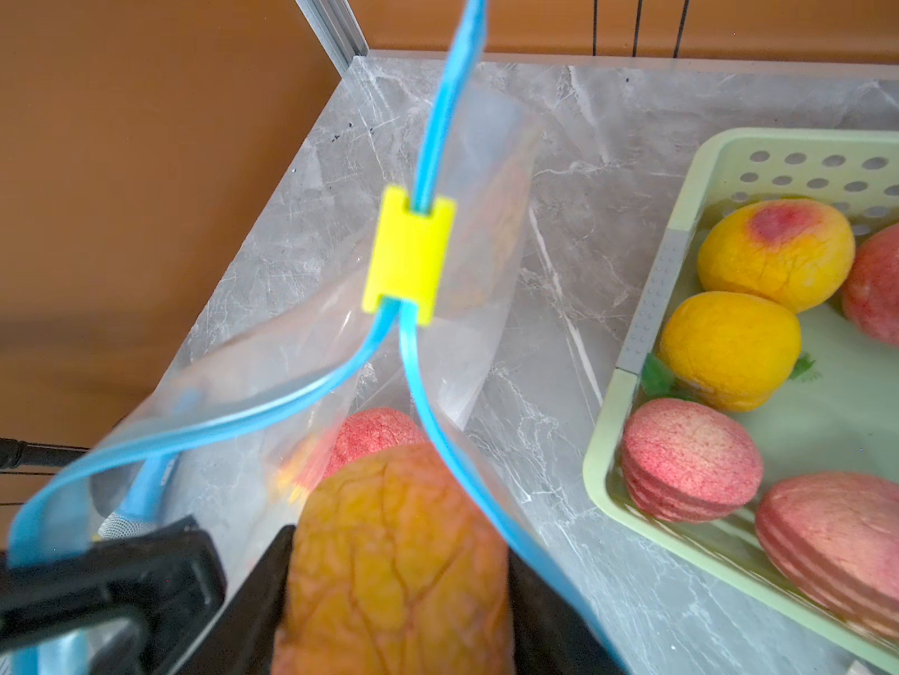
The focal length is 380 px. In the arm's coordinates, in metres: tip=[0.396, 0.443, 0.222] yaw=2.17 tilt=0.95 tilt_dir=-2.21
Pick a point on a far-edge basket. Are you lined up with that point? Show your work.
Far-edge basket: at (632, 361)
Spot straight below the gripper: (403, 545)
Offset right in the image ≈ 0.075 m
Offset up in the image ≈ 0.072 m
Image right, in the arm's axes = (cos(yaw), sin(yaw)) = (cos(2.17), sin(2.17)) = (-0.564, 0.826)
Image up, in the arm's axes = (-sin(yaw), cos(yaw)) = (-0.826, -0.564)
Move = offset right · image right + offset up · image up = 0.075 · (-0.564, 0.826) + 0.072 · (-0.826, -0.564) = (-0.102, 0.021) m
Target = tip + move = (0.396, 0.443) + (-0.102, 0.021) = (0.294, 0.464) m
Length of the move = √((-0.102)² + 0.021²) = 0.104 m
Lined up (within 0.02 m)? 0.104 ≥ 0.02, so no
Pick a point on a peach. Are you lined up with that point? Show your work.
Peach: at (399, 526)
Spot straight below the gripper: (403, 545)
Offset right in the image ≈ 0.008 m
Offset up in the image ≈ 0.004 m
Image right, in the arm's axes = (cos(yaw), sin(yaw)) = (cos(2.17), sin(2.17)) = (-0.564, 0.826)
Image up, in the arm's axes = (-sin(yaw), cos(yaw)) = (-0.826, -0.564)
Move = offset right · image right + offset up · image up = 0.008 · (-0.564, 0.826) + 0.004 · (-0.826, -0.564) = (-0.008, 0.004) m
Target = tip + move = (0.396, 0.443) + (-0.008, 0.004) = (0.388, 0.447) m
Length of the move = √((-0.008)² + 0.004²) = 0.009 m
Lined up (within 0.02 m)? 0.009 < 0.02, so yes
